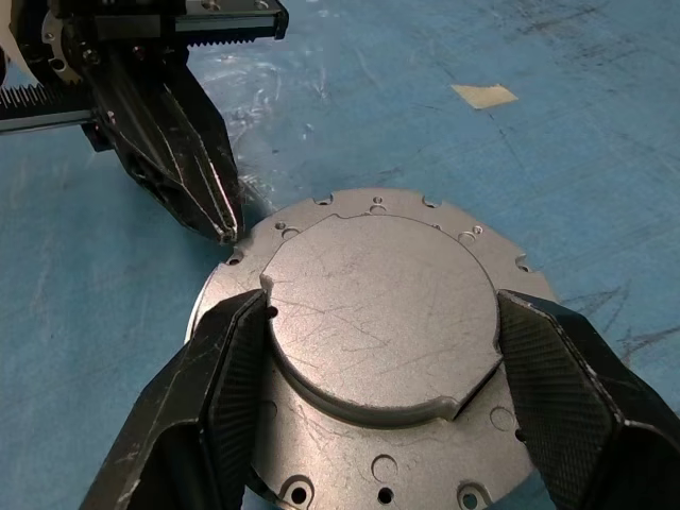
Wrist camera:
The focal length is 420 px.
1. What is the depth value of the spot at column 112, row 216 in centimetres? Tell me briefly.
Depth: 20.0 centimeters.
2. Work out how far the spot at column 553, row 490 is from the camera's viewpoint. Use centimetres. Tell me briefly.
I'd estimate 7.4 centimeters.
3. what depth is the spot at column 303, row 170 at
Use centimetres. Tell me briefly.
Its depth is about 20.4 centimeters.
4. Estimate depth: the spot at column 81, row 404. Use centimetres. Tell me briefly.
Somewhere near 14.6 centimeters.
